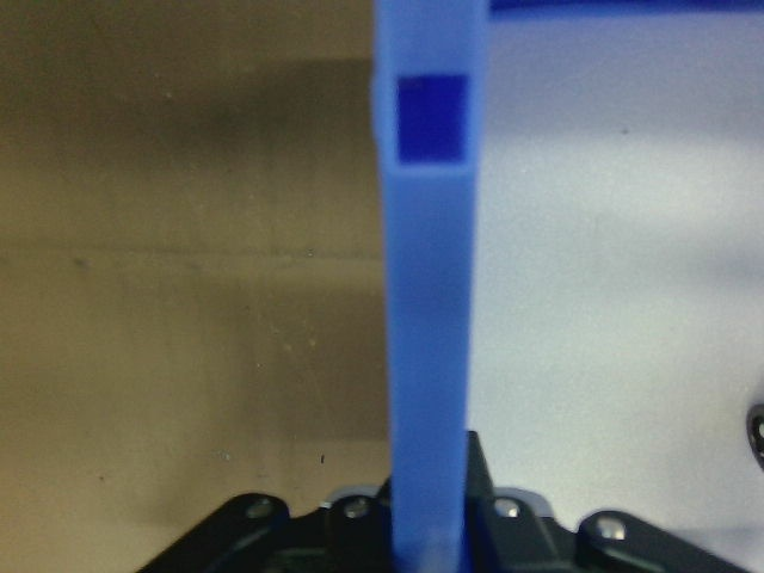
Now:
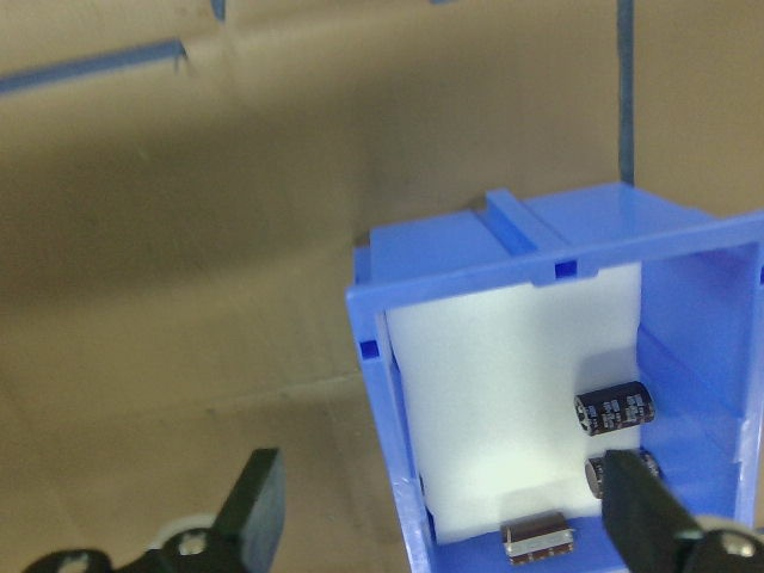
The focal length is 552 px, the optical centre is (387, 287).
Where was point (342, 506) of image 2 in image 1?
[213, 413]
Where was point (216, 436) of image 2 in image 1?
[43, 250]
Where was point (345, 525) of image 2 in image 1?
[212, 442]
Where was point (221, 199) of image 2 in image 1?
out of view
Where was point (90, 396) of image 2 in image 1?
out of view
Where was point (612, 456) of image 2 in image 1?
on the gripper
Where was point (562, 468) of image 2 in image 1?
[547, 444]
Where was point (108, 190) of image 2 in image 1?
out of view
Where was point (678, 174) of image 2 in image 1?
out of view
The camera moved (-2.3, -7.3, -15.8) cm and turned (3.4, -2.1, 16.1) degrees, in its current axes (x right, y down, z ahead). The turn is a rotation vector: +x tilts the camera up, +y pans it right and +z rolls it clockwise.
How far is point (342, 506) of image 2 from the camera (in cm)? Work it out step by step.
Match in image 1: (213, 413)
Lens distortion: small
With the camera's turn undone = (213, 413) rotated by (-3.4, 2.1, -16.1) degrees = (278, 487)
Disparity in x = 278 − 342 = -64 px
Pixels from centre = 278 − 387 = -109 px
Depth = (focal length × move right − pixels from centre × move ahead) / disparity = (552 × (-2.3) − (-109) × (-15.8)) / (-64) = (-1269.6 − 1722.2) / (-64) = -2991.8 / (-64) = 46.7 cm
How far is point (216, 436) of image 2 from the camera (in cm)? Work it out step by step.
Match in image 1: (43, 250)
Lens distortion: small
With the camera's turn undone = (43, 250) rotated by (-3.4, 2.1, -16.1) degrees = (77, 375)
Disparity in x = 77 − 216 = -139 px
Pixels from centre = 77 − 387 = -310 px
Depth = (focal length × move right − pixels from centre × move ahead) / disparity = (552 × (-2.3) − (-310) × (-15.8)) / (-139) = (-1269.6 − 4898) / (-139) = -6167.6 / (-139) = 44.4 cm
